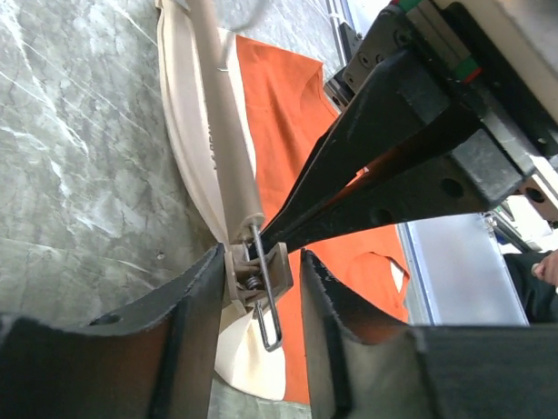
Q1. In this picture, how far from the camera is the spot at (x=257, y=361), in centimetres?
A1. Its depth is about 20.8cm.

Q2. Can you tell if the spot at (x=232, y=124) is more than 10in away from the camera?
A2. no

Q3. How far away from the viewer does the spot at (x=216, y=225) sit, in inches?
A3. 8.2in.

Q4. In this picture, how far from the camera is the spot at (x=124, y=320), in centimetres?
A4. Roughly 7.4cm.

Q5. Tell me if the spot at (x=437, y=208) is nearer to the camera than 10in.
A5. yes

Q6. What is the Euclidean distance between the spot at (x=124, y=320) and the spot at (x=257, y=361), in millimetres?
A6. Roughly 150mm.

